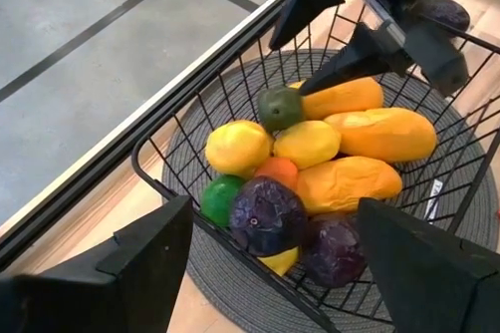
Are the gripper fingertips closer than 17 centimeters to the basket at pixel [436, 173]? Reply YES or NO.
NO.
